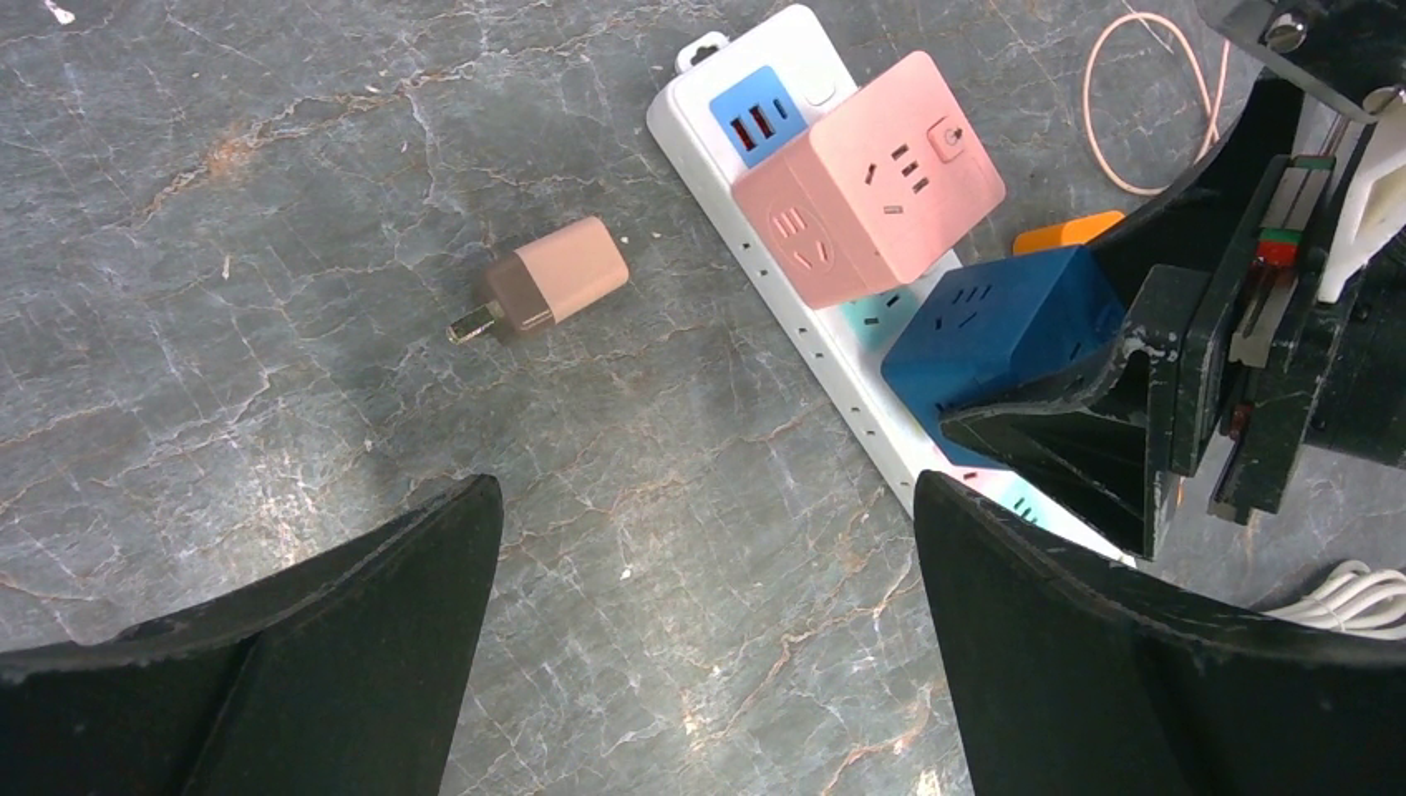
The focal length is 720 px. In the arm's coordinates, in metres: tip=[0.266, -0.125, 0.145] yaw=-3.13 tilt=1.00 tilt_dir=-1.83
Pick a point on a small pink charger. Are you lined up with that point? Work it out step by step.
Small pink charger: pixel (881, 186)
Going straight down, the gripper lands at: (570, 468)
Error right in the picture: about 0.080 m
Error up in the picture: about 0.090 m
Picture right, in the arm's axes = (cos(yaw), sin(yaw)) = (cos(-3.13), sin(-3.13)) = (-1.000, -0.012)
Picture up, in the arm's axes = (-sin(yaw), cos(yaw)) = (0.012, -1.000)
Move = error right * picture right + error up * picture up = 0.080 * (-1.000, -0.012) + 0.090 * (0.012, -1.000) = (-0.079, -0.091) m
Target = tip + move = (0.266, -0.125) + (-0.079, -0.091) = (0.187, -0.216) m
Distance to move = sqrt((-0.079)^2 + (-0.091)^2) = 0.121 m
Lined up (within 0.02 m)? 0.121 >= 0.02, so no
